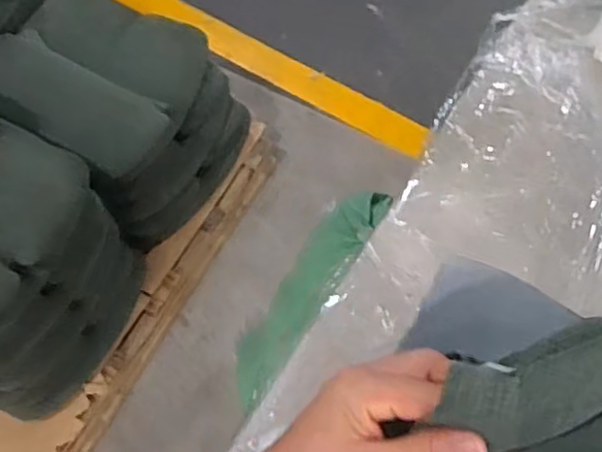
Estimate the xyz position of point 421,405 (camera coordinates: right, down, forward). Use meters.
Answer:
(0.069, 0.103, 0.361)

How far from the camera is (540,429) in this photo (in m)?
0.357

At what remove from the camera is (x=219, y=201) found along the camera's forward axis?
1.688 meters

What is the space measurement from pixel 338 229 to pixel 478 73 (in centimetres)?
31.6

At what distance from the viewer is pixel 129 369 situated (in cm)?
151.6

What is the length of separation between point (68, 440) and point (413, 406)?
1.245 m

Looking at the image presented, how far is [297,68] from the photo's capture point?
6.603ft

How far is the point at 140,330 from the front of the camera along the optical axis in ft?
5.005

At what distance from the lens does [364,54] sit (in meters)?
2.124

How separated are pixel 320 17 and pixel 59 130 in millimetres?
1116

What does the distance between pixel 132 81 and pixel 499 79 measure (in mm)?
881

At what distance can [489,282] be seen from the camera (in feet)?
1.308

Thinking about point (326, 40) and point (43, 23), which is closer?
point (43, 23)

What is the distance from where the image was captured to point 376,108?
77.31 inches

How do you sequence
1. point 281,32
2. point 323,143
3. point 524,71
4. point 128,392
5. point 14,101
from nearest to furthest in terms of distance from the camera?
point 524,71
point 14,101
point 128,392
point 323,143
point 281,32

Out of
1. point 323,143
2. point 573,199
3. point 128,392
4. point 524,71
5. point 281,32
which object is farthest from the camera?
point 281,32

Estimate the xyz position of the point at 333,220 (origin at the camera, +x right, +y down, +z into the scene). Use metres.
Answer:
(0.054, -0.007, 1.051)

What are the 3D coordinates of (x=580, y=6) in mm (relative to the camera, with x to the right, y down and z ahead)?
(447, -346, 1053)

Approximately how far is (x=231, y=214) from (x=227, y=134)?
0.220m

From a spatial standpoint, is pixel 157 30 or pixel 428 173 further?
pixel 157 30

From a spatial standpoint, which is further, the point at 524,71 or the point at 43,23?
the point at 43,23

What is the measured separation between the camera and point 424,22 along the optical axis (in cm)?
207.6

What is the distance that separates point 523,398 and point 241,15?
2.007 metres
